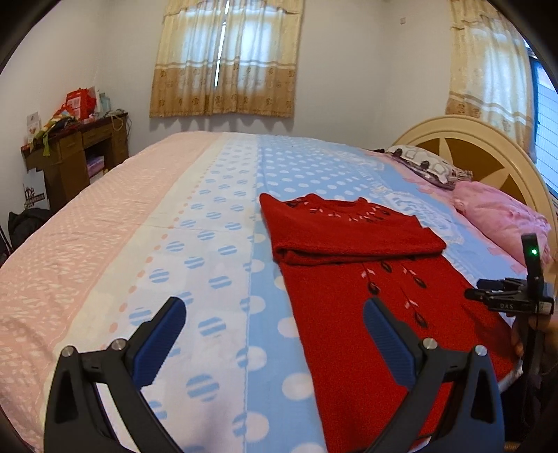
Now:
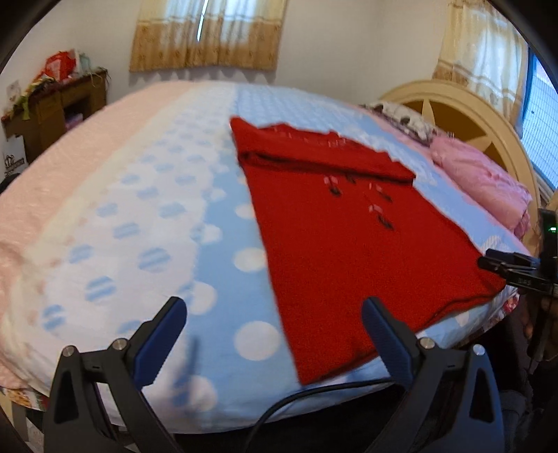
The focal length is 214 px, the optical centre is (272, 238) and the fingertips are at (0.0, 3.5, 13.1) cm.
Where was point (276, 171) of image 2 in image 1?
[312, 267]
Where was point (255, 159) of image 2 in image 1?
[292, 256]
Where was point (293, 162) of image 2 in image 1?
[329, 255]
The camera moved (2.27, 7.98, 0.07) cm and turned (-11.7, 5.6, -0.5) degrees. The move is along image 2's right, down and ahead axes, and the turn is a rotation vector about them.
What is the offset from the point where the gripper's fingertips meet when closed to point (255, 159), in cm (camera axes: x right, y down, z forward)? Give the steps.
In image 1: (292, 256)
Lens distortion: too large to triangulate
Depth ≈ 29.5 cm
Right of the camera ≈ -2.4 cm
Down from the camera ≈ -11.5 cm
Offset = (right, down, depth) - fingertips = (-2.4, -11.5, 29.5) - (0.0, 3.5, 13.1) = (-2.4, -15.0, 16.4) cm
Between the fingers? no
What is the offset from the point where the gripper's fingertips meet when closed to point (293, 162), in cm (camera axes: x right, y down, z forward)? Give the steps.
In image 1: (329, 255)
Lens distortion: too large to triangulate
Depth ≈ 30.9 cm
Right of the camera ≈ 3.2 cm
Down from the camera ≈ -11.5 cm
Offset = (right, down, depth) - fingertips = (3.2, -11.5, 30.9) - (0.0, 3.5, 13.1) = (3.2, -15.0, 17.8) cm
Between the fingers? no
